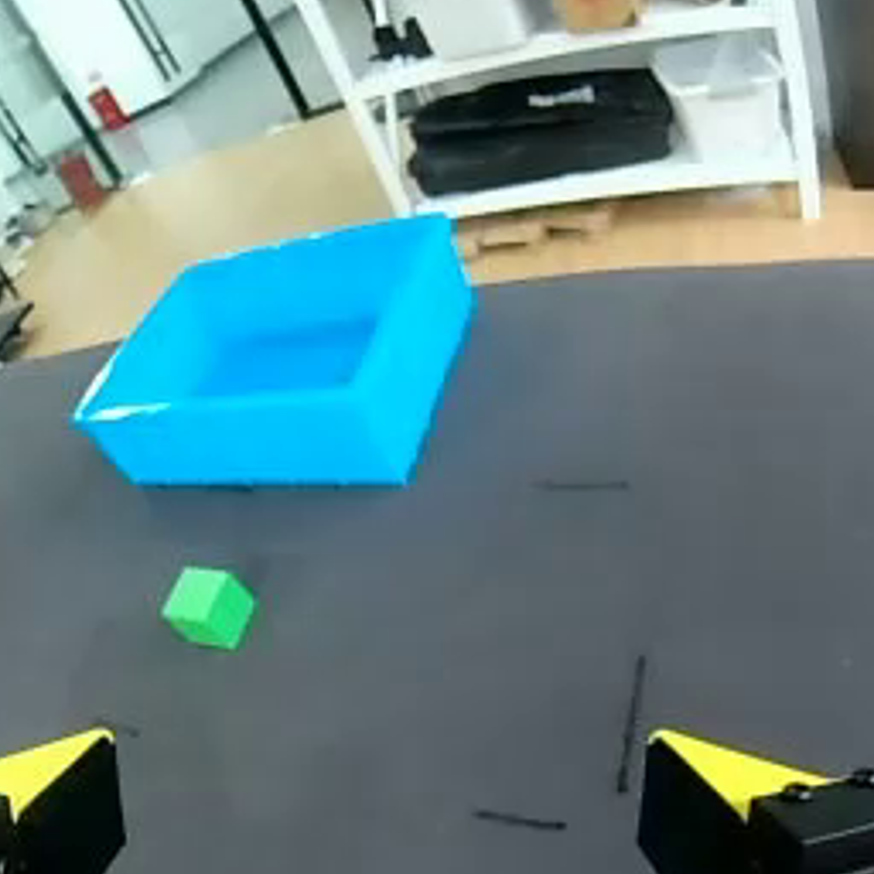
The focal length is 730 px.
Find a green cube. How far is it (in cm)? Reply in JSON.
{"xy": [213, 605], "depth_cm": 34.6}
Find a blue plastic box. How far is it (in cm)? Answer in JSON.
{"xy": [288, 363], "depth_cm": 51.0}
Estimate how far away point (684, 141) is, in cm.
164.1
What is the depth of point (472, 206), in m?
1.869
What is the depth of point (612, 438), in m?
0.357
